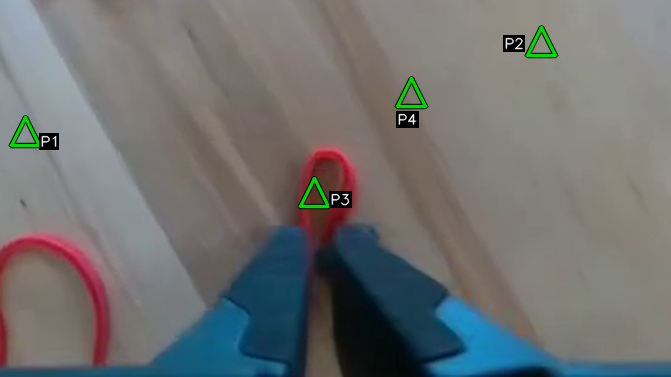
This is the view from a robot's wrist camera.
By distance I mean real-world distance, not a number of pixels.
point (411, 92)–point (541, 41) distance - 25mm
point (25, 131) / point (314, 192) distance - 55mm
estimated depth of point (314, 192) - 105mm
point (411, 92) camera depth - 105mm
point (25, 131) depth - 100mm
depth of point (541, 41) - 106mm
